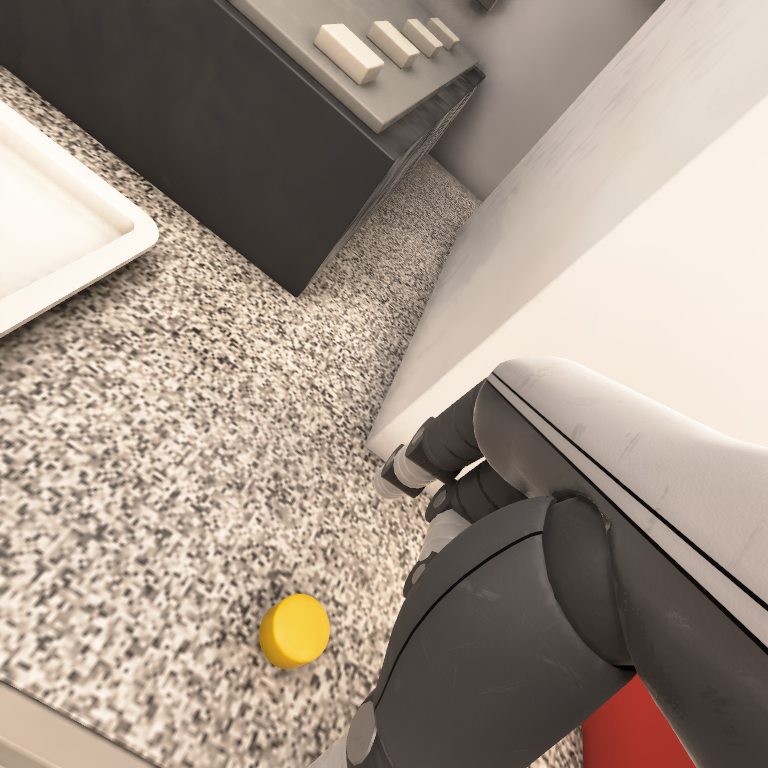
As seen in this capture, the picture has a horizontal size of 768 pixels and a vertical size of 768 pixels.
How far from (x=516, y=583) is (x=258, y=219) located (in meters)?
0.354

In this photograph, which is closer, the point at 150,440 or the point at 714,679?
the point at 714,679

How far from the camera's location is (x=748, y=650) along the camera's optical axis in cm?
6.5

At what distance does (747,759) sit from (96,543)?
0.246 metres

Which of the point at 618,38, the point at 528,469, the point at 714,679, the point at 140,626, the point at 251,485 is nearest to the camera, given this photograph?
the point at 714,679

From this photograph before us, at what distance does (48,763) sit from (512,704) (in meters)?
0.187

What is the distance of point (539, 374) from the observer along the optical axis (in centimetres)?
14.3

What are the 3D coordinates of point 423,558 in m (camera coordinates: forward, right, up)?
(0.202, 0.016, -0.069)

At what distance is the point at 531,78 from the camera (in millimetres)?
748

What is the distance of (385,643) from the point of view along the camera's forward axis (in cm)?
29.0

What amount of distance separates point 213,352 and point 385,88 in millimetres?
233

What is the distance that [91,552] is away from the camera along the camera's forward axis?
0.229m

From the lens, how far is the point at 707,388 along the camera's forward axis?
27.2cm

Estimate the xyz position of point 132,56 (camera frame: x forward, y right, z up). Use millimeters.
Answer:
(341, -169, 220)

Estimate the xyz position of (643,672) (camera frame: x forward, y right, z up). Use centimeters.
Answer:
(8.2, 4.2, -4.7)

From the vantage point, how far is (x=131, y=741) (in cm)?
20.0

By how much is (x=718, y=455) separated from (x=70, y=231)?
1.185 feet

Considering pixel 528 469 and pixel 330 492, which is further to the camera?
pixel 330 492

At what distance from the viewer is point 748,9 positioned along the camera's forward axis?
28.5cm

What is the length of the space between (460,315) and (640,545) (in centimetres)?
30.8

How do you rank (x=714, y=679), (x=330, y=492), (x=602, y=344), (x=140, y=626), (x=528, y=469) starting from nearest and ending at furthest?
(x=714, y=679)
(x=528, y=469)
(x=140, y=626)
(x=602, y=344)
(x=330, y=492)

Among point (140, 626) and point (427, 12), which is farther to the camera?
point (427, 12)

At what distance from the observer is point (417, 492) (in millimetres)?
255
